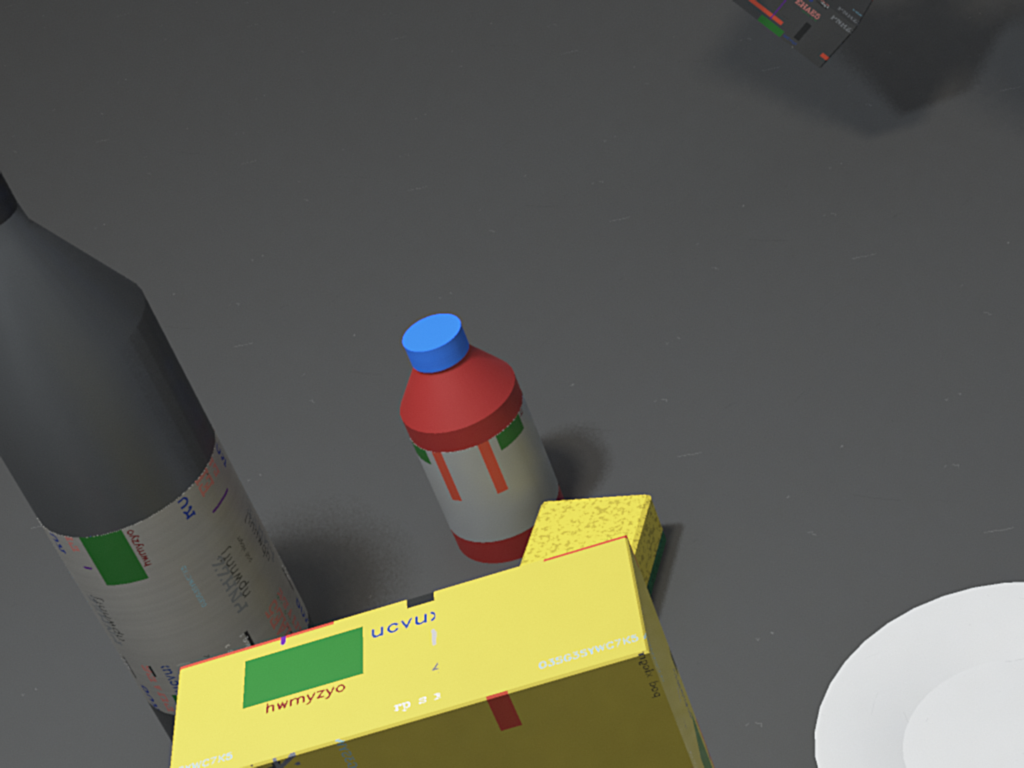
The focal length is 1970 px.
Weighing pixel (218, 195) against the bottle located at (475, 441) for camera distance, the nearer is the bottle located at (475, 441).
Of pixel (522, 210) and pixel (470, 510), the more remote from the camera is pixel (522, 210).
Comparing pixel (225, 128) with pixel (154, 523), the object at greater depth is pixel (225, 128).
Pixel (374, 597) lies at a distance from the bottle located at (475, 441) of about 11.2 cm.
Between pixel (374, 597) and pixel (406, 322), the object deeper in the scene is pixel (406, 322).
